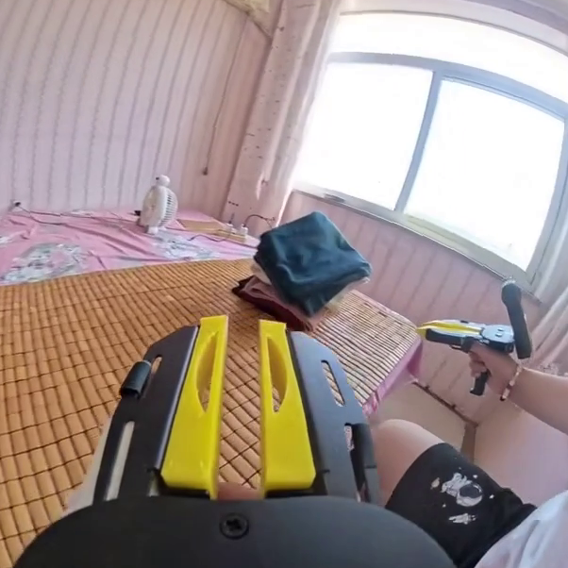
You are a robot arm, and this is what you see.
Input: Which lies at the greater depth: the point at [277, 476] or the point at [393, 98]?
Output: The point at [393, 98].
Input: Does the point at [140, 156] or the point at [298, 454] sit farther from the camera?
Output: The point at [140, 156].
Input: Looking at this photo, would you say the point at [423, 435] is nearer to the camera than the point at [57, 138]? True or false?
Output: True.
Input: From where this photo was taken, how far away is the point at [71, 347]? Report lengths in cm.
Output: 45.8 cm.
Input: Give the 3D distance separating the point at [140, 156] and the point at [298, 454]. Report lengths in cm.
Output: 235.3 cm.
